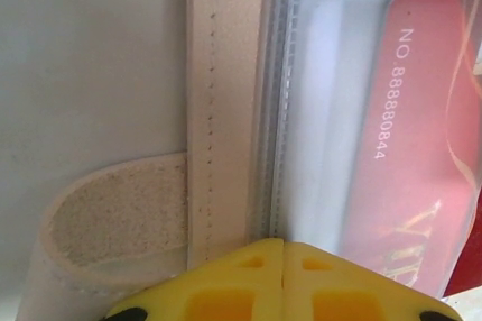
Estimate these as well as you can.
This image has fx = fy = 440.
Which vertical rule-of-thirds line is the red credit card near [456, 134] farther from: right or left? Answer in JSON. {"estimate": "left"}
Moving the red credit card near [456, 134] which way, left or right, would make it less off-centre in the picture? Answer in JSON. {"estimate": "left"}
